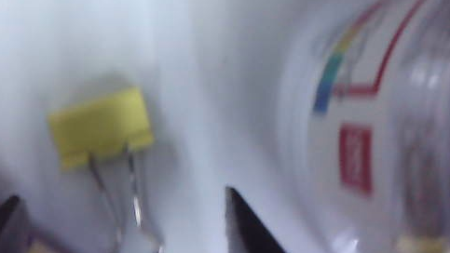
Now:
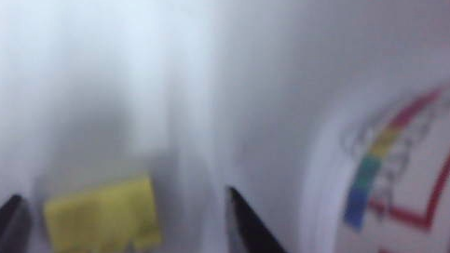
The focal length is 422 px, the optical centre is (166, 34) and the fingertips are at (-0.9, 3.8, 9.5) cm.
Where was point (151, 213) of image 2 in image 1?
[143, 116]
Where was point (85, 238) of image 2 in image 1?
[85, 142]
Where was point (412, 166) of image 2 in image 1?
[366, 51]
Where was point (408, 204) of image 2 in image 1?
[362, 80]
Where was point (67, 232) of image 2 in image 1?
[69, 138]
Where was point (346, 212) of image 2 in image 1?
[315, 104]
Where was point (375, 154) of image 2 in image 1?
[340, 50]
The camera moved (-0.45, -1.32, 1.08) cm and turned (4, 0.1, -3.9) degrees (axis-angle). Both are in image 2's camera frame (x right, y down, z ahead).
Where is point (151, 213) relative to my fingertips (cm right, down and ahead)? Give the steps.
In image 1: (143, 116)
Lens distortion: small
Corrected for the turn = (143, 116) rotated by (-4, -0.1, 3.9) degrees = (135, 145)
Shift in y = 145 - 213 = -68 px
Pixels from centre = 145 - 34 = 111 px
Depth = (focal length * move down - pixels from centre * move ahead) / shift = (422 * (-1.32) - 111 * 1.08) / (-68) = (-557.04 - 119.88) / (-68) = -676.92 / (-68) = 10.0 cm
Right of the camera = (x - centre x) * depth / focal length = (151 - 166) * 10.0 / 422 = -0.4 cm
Down from the camera = (y - centre y) * depth / focal length = (213 - 34) * 10.0 / 422 = 4.2 cm
From the fingertips = (right, down, depth) - fingertips = (-0.4, 4.2, 10.0) - (-0.9, 3.8, 9.5) = (0.5, 0.4, 0.5) cm
Between the fingers? yes
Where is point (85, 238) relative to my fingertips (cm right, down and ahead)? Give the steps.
In image 1: (85, 142)
Lens distortion: small
Corrected for the turn = (85, 142) rotated by (-4, -0.1, 3.9) degrees = (74, 168)
Shift in y = 168 - 238 = -70 px
Pixels from centre = 168 - 34 = 134 px
Depth = (focal length * move down - pixels from centre * move ahead) / shift = (422 * (-1.32) - 134 * 1.08) / (-70) = (-557.04 - 144.72) / (-70) = -701.76 / (-70) = 10.0 cm
Right of the camera = (x - centre x) * depth / focal length = (85 - 166) * 10.0 / 422 = -1.9 cm
Down from the camera = (y - centre y) * depth / focal length = (238 - 34) * 10.0 / 422 = 4.8 cm
From the fingertips = (right, down, depth) - fingertips = (-1.9, 4.8, 10.0) - (-0.9, 3.8, 9.5) = (-1.0, 1.0, 0.5) cm
Between the fingers? maybe
